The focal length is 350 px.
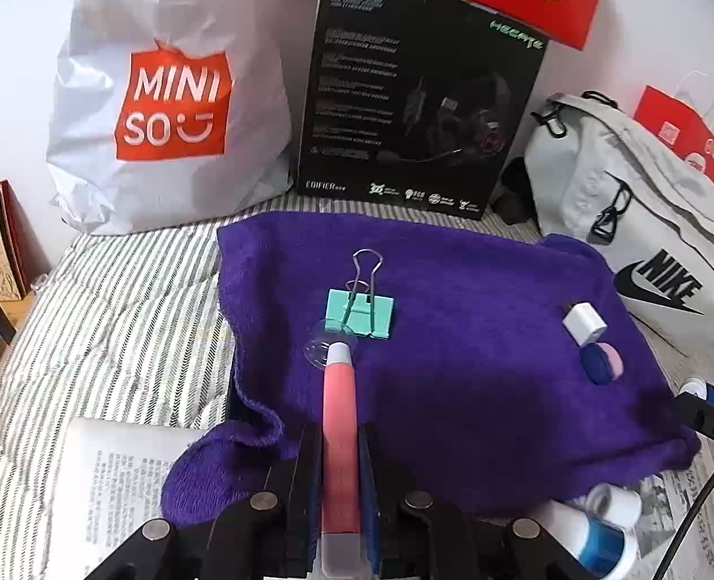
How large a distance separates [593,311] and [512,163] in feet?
0.831

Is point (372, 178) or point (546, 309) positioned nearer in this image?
point (546, 309)

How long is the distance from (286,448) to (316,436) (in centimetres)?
5.6

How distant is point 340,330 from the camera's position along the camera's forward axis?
21.7 centimetres

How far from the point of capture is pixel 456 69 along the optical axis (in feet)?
0.867

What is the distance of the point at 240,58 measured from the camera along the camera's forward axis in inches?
7.18

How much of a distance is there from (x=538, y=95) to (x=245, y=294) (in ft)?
1.353

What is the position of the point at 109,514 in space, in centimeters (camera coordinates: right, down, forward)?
(-12.4, 10.7, 11.4)

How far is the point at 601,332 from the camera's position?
253 mm

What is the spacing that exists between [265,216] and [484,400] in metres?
0.198

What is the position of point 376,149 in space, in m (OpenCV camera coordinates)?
(0.019, -0.137, 0.322)

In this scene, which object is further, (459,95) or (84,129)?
(459,95)

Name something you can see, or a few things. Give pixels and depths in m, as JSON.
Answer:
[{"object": "green binder clip", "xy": [361, 313], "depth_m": 0.222}, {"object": "purple towel", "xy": [457, 393], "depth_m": 0.205}, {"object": "pink tube", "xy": [339, 438], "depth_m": 0.106}]

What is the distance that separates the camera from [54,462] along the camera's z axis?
0.124 metres

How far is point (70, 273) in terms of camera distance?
234 millimetres

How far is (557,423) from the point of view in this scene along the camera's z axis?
0.198m

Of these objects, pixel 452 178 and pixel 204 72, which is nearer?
pixel 204 72

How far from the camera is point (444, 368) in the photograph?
21.7cm
